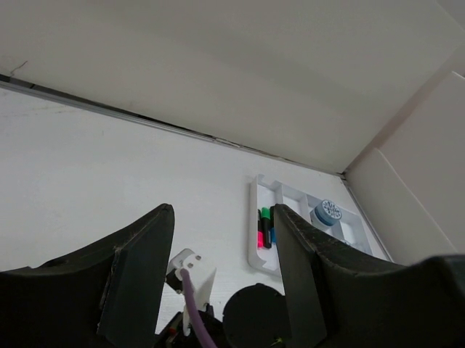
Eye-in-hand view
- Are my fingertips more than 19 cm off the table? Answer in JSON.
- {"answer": true}
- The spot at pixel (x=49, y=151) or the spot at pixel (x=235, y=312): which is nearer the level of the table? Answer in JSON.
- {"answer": "spot at pixel (x=49, y=151)"}
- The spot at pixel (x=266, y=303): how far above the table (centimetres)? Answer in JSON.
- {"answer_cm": 25}
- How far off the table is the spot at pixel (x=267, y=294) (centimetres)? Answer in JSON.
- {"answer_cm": 25}
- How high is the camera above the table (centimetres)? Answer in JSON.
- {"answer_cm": 45}
